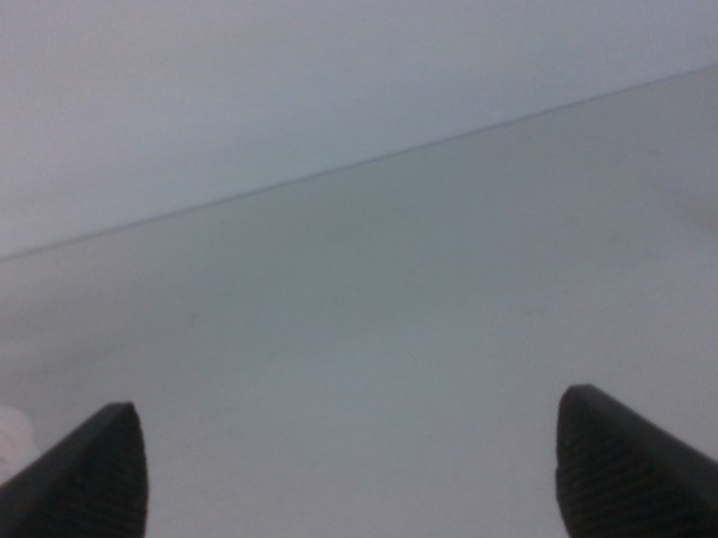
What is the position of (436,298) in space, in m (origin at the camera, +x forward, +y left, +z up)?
(0.569, -0.064, -0.024)

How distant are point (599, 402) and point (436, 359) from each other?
16.69 inches

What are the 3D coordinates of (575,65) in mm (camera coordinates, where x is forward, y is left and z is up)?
(675, -211, 200)

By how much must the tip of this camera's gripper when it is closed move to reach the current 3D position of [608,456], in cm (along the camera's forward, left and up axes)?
(-1.8, -3.7, 0.4)

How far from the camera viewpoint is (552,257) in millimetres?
596

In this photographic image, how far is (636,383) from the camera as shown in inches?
20.17

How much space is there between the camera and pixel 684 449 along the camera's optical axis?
0.302ft

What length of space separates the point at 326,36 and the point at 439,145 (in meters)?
0.197

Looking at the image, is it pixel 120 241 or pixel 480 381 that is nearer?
pixel 480 381

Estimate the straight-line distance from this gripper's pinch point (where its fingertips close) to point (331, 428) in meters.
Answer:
0.383

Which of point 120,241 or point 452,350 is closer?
point 452,350

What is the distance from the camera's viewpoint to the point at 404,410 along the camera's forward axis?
50.1cm

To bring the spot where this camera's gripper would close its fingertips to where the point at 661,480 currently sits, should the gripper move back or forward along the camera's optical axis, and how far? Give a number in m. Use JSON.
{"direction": "back", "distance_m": 0.031}

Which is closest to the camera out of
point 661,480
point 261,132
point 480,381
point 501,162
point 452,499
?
point 661,480

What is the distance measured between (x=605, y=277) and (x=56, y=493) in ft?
1.817

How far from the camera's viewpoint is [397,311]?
1.839ft

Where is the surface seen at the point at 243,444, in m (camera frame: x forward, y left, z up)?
(0.484, 0.083, -0.126)

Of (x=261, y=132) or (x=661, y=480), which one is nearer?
(x=661, y=480)

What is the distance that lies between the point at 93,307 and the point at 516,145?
17.03 inches

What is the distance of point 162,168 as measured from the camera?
574 mm

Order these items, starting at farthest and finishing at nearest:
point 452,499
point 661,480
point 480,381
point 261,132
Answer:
point 261,132 > point 480,381 > point 452,499 > point 661,480

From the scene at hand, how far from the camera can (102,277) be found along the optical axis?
0.590m

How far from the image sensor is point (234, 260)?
599 mm

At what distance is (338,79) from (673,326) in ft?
1.104

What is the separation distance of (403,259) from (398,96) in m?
0.148

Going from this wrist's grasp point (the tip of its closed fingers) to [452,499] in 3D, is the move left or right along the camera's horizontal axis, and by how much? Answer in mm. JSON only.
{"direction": "right", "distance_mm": 62}

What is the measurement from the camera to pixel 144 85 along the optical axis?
50.9cm
